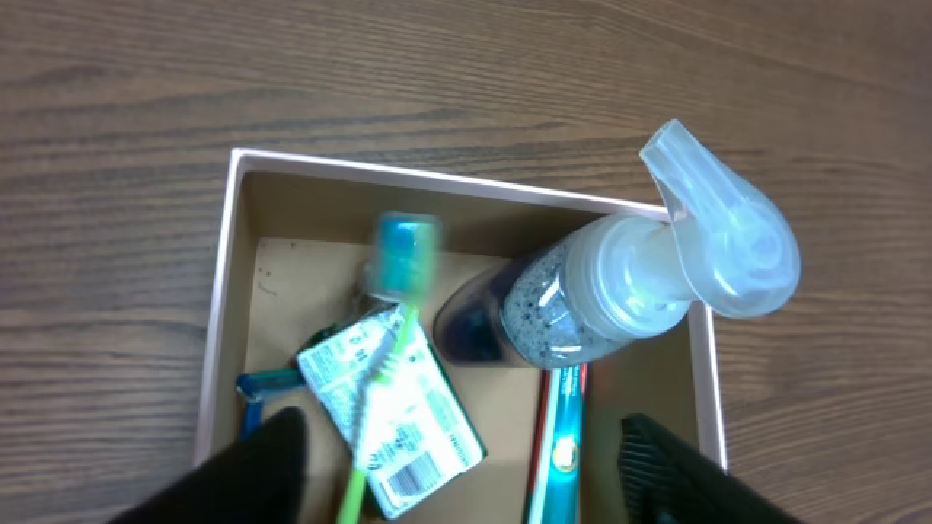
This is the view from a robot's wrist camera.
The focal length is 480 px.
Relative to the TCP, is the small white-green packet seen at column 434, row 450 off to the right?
no
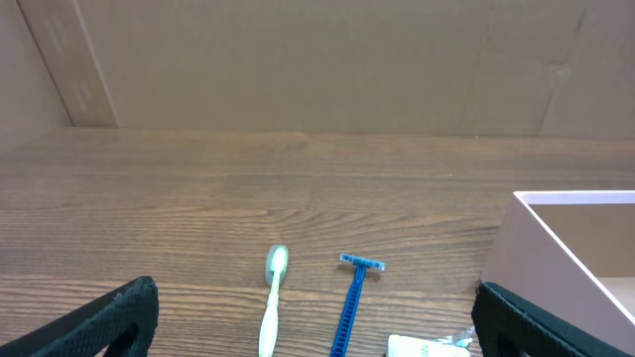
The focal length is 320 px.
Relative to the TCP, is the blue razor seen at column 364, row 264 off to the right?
yes
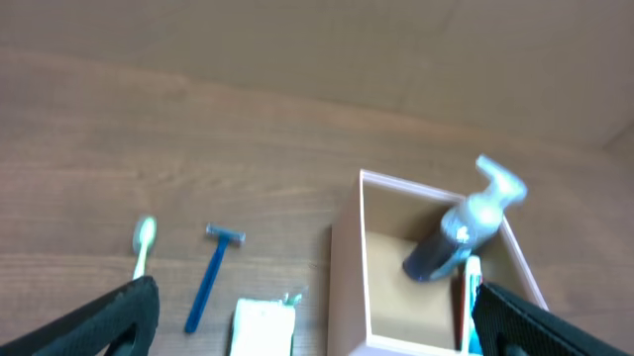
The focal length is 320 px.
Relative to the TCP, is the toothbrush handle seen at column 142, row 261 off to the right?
no
